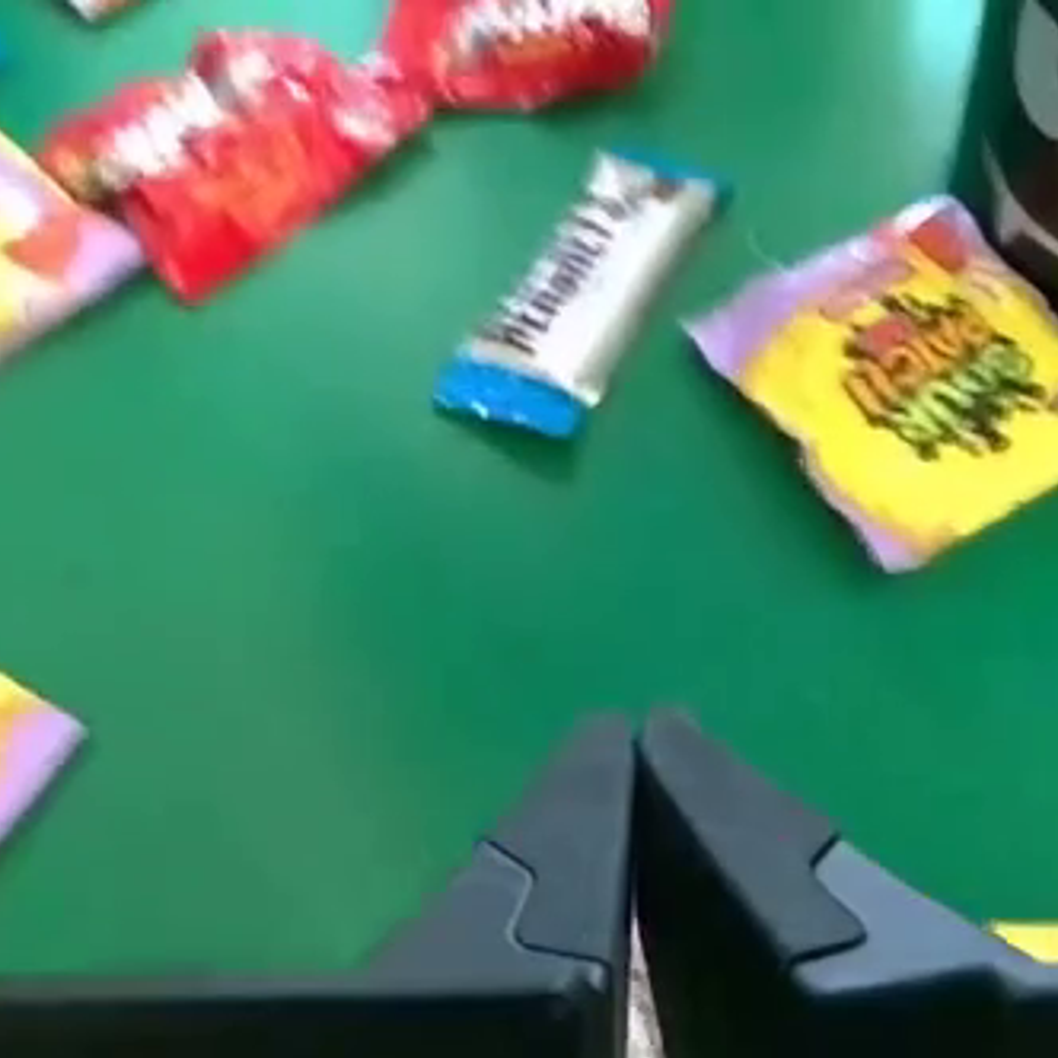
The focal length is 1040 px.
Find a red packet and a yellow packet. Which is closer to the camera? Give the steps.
Red packet: pixel (505, 52), depth ~ 27.6 cm
Yellow packet: pixel (893, 348), depth ~ 22.4 cm
Comparison: 22.4 < 27.6
Answer: yellow packet
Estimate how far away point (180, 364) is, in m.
0.241
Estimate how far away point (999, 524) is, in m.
0.213
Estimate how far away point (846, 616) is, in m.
0.204
